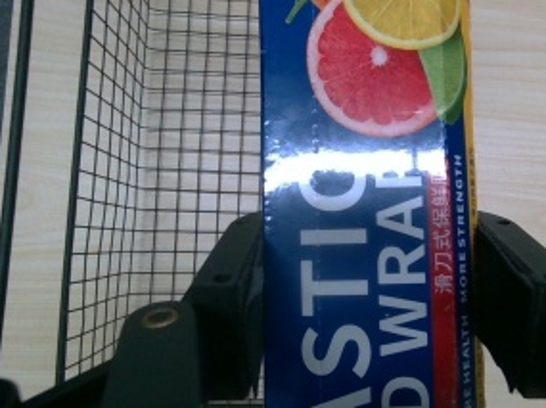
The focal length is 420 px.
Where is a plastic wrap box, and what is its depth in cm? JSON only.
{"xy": [359, 225], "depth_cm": 8.7}
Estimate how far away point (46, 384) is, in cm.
25.3
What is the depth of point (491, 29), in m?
0.290
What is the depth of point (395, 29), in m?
0.091
